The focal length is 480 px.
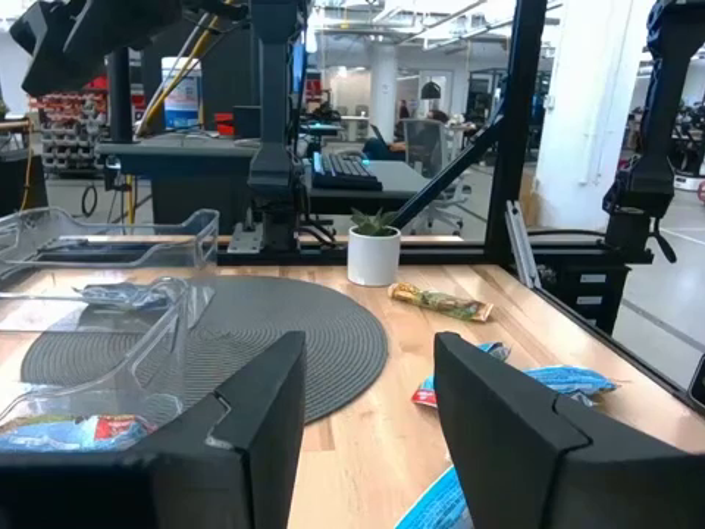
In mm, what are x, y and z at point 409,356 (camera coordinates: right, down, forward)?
(47, 77, 402)

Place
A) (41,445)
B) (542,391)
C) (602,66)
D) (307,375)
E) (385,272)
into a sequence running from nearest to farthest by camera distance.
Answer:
(542,391) → (41,445) → (307,375) → (385,272) → (602,66)

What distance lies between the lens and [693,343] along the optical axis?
206.8 centimetres

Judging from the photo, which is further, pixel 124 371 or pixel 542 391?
pixel 124 371

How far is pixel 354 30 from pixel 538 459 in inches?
165.58

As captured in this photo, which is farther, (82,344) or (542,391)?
(82,344)

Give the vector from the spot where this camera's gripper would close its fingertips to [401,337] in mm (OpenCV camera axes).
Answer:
(39, 46, 321)

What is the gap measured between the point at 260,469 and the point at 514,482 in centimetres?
3.7

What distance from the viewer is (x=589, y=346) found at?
0.442 meters

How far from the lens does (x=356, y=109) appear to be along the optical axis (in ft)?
13.011

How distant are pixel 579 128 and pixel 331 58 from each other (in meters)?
1.964

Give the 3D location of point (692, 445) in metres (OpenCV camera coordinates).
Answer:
(0.228, 0.122, 0.328)

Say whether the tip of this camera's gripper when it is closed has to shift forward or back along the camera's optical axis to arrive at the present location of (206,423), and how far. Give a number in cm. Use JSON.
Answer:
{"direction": "back", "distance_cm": 4.6}

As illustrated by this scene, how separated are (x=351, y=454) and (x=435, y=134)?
320.2cm

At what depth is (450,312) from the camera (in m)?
0.487

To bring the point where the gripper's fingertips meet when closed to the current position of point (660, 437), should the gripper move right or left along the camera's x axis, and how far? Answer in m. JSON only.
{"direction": "right", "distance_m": 0.207}

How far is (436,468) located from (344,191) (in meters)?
0.559

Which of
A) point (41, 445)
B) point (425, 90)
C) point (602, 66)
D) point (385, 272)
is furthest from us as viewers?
point (425, 90)

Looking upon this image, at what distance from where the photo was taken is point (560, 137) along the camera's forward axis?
3360 millimetres

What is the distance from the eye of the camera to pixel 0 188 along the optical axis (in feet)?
9.019

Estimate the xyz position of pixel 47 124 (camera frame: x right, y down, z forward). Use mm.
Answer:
(-2208, -1016, 3308)

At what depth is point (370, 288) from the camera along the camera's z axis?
54.9cm

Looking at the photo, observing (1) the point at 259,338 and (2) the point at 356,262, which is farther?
(2) the point at 356,262

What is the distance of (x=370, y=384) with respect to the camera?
0.364 m

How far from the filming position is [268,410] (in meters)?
0.068

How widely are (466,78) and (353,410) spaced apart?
13.306ft

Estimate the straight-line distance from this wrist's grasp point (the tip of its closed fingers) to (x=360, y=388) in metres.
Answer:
0.258
